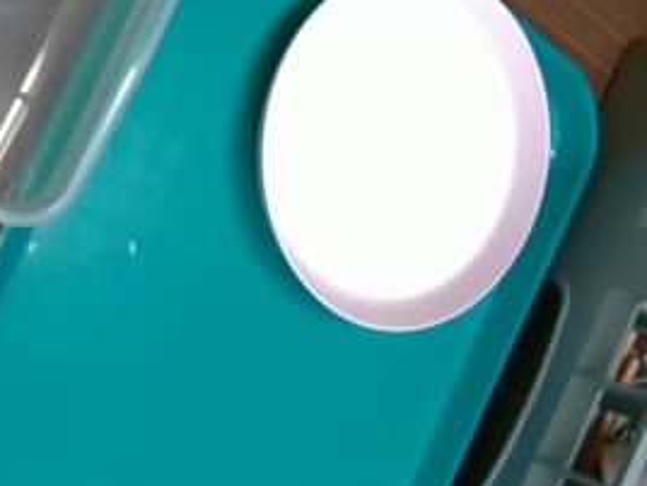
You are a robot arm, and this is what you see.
What's the range from the camera to the spot at (534, 460)? Reply in plain English.
Answer:
Somewhere near 0.460 m.
is the spot at (520, 218) further away than 1 m from cam
Answer:
No.
please estimate depth for the spot at (471, 49)
Reply in plain English.
Answer:
Somewhere near 0.453 m.
Along the viewing direction, how far away is the spot at (377, 110)? Reply in plain English.
Answer:
The depth is 0.430 m.
